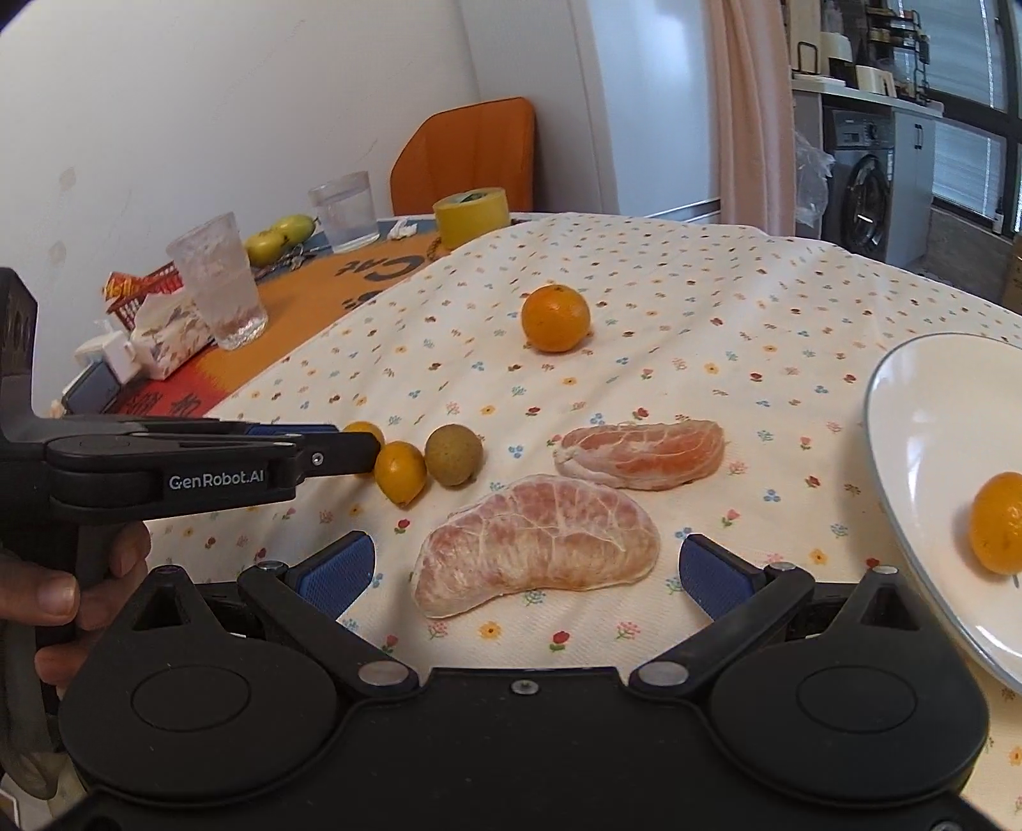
Query: In the real world, how wide is the peeled pomelo segment at pixel [640, 457]?
A) 1 centimeter B) 3 centimeters
Result: B)
Query: ok so the peeled pomelo segment at pixel [640, 457] and the yellow tape roll, which one is further away from the camera in this shot
A) the yellow tape roll B) the peeled pomelo segment
Result: A)
Query: What is the true length of the peeled pomelo segment at pixel [640, 457], not its size in pixels?
A) 11 centimeters B) 5 centimeters C) 3 centimeters D) 7 centimeters
Result: D)
Query: How much jaw opening does the yellow-green fruit at pixel [452, 448] require in centimetres? Round it.
Result: 3 centimeters
